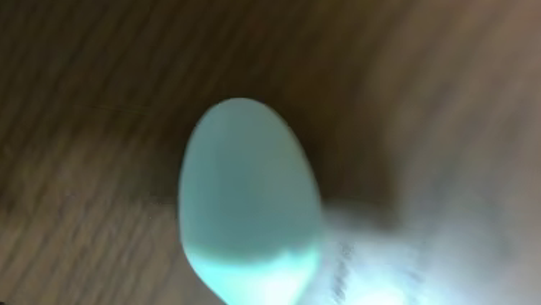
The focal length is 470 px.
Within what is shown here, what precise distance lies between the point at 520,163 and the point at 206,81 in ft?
0.257

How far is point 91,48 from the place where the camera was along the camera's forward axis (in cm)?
10.7

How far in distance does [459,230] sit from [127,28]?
0.095m

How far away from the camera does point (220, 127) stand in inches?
4.29

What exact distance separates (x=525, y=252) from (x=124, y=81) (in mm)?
109

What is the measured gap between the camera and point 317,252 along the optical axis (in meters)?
0.116

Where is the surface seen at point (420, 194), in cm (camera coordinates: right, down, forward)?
(3.7, 1.1, 11.8)

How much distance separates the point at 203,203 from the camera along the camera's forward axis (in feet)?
0.360

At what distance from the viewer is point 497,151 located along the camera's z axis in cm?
11.7

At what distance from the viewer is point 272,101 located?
0.111 m

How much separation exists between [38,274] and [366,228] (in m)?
0.087

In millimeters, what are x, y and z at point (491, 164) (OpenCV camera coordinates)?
(53, 3, 117)

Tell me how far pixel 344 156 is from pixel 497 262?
0.049 meters

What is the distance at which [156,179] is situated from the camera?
0.114 metres

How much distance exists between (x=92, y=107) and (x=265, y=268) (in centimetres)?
5.7

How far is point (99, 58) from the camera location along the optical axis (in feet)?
0.353

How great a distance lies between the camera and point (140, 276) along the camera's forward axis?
4.70 inches

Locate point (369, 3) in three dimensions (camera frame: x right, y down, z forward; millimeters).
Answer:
(22, -33, 108)
